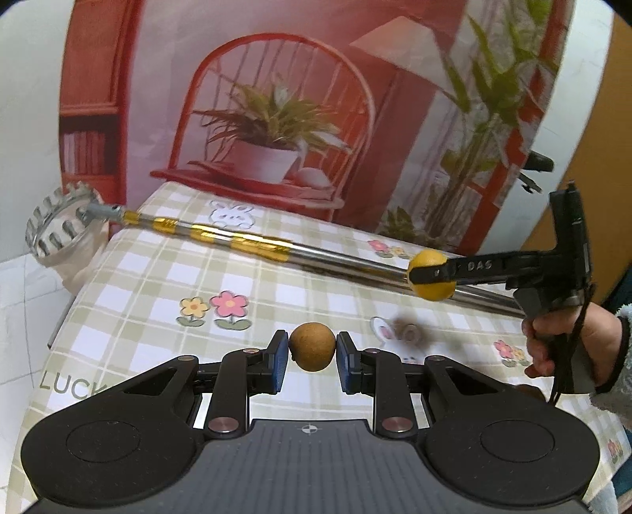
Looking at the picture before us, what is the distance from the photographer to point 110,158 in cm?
52.3

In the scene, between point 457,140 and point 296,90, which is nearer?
point 296,90

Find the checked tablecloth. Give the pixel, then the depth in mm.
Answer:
[158, 277], 302 mm

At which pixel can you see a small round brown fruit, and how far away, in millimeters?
[312,352], 140 millimeters

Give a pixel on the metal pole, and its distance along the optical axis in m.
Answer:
[336,259], 0.393 m

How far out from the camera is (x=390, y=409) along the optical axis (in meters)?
0.07

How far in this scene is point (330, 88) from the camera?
0.52 m

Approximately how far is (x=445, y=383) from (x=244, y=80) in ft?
1.97

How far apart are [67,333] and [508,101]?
96.0cm

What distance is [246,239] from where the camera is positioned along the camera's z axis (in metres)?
0.37

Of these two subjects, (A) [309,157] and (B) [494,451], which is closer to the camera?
(B) [494,451]

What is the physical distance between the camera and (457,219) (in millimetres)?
760

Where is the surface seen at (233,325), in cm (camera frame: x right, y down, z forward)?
(-7.7, 6.0, 28.7)

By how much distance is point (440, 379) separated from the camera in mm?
78

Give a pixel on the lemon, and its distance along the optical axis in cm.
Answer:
[429, 291], 26.8 cm

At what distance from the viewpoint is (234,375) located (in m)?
0.09

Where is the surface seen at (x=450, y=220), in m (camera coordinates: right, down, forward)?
(0.398, -0.131, 0.761)

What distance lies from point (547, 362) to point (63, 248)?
589 millimetres

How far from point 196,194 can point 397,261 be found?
36.7 centimetres

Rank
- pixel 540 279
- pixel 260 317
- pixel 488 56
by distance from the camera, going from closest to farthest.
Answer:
pixel 540 279 < pixel 260 317 < pixel 488 56

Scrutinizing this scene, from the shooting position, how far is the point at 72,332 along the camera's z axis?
0.21 m
